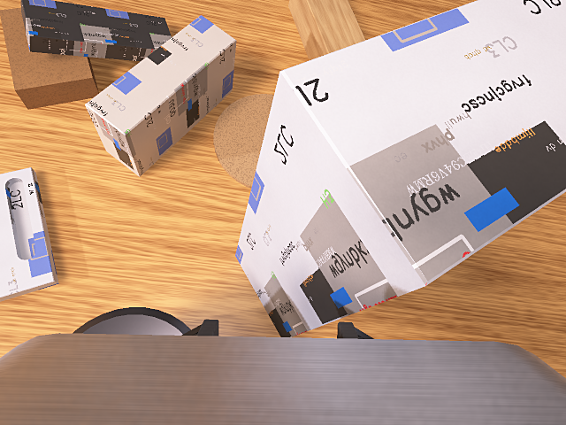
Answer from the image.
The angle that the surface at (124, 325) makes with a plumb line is 90 deg.
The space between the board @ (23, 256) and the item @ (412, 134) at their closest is 129 millimetres.
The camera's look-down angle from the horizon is 66 deg.
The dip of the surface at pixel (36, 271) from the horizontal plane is 0 deg.
